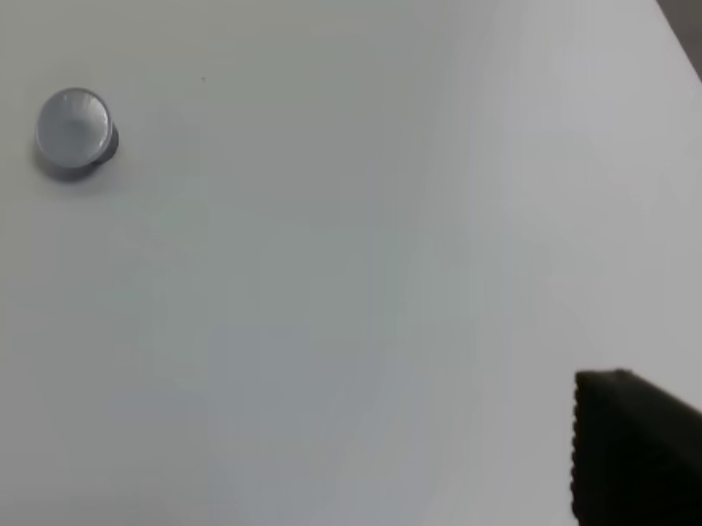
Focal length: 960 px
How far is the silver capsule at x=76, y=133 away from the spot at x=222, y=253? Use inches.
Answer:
3 inches
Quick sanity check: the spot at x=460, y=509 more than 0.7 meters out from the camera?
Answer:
No
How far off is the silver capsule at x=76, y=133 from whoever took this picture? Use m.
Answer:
0.41 meters
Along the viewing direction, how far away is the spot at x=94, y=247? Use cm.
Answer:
41 centimeters
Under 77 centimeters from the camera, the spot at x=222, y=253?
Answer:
Yes
